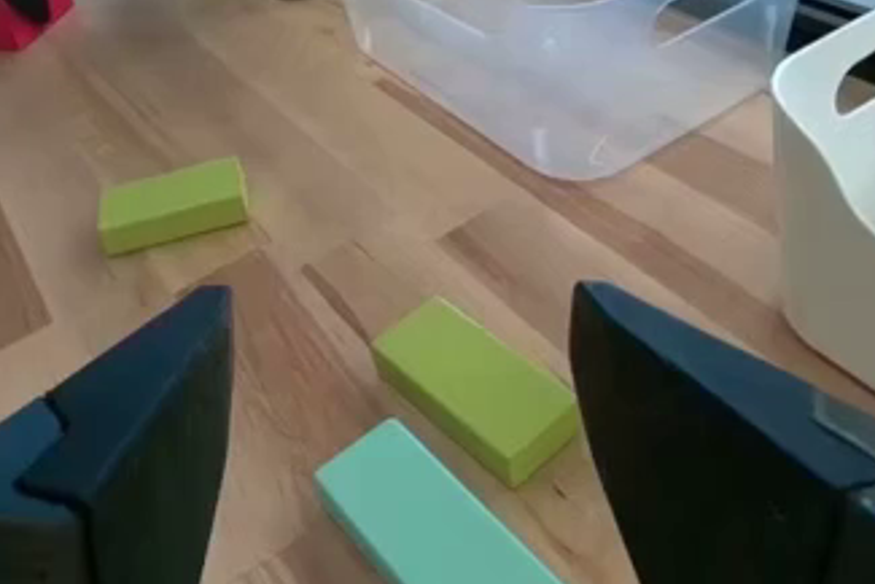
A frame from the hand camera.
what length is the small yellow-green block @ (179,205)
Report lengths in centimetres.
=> 6.1 cm.
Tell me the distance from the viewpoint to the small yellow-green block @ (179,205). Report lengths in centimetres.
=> It's 35.7 cm away.
